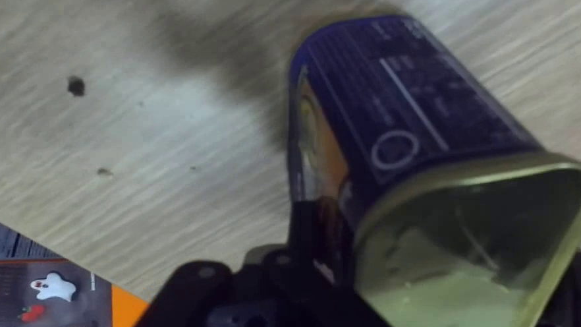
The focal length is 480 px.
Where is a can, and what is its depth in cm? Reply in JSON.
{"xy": [458, 209], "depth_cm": 10.3}
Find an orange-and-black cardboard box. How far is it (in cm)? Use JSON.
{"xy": [16, 322], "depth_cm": 38.2}
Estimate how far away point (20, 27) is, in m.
0.122
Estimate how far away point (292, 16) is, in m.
0.138
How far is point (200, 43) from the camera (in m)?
0.136
